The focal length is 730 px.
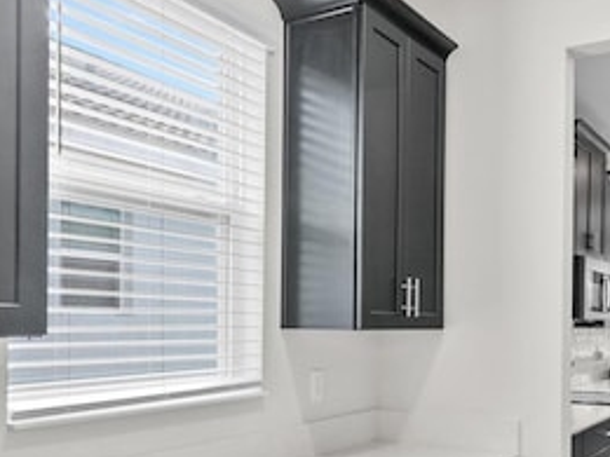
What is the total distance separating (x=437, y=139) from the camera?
288 cm

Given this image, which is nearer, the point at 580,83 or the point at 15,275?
the point at 15,275

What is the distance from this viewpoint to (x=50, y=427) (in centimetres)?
184

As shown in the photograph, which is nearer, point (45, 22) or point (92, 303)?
point (45, 22)

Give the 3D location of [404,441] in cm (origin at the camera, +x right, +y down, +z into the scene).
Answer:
(42, 89, 292)

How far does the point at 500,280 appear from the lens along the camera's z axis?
275 cm

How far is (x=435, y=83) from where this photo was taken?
2.87 meters

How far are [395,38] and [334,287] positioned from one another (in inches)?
35.2

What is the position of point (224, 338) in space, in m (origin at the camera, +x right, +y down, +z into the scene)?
(-0.26, 0.38, 2.45)

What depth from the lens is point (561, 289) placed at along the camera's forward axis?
262 cm

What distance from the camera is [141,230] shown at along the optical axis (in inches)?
86.9

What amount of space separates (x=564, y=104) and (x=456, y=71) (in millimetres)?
475

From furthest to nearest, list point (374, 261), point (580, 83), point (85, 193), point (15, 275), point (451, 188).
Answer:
1. point (580, 83)
2. point (451, 188)
3. point (374, 261)
4. point (85, 193)
5. point (15, 275)

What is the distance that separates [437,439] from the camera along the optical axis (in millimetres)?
2828

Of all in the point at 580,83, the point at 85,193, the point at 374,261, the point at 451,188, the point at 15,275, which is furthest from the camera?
the point at 580,83

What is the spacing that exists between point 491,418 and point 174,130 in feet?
5.12

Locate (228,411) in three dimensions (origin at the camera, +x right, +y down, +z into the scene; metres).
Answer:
(-0.24, 0.60, 2.36)

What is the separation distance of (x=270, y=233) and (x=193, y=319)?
45 centimetres

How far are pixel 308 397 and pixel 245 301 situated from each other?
479 millimetres

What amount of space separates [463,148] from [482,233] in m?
0.35

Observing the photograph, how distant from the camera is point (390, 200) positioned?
2.55m

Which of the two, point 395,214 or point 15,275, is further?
point 395,214

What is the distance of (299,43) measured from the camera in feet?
8.65
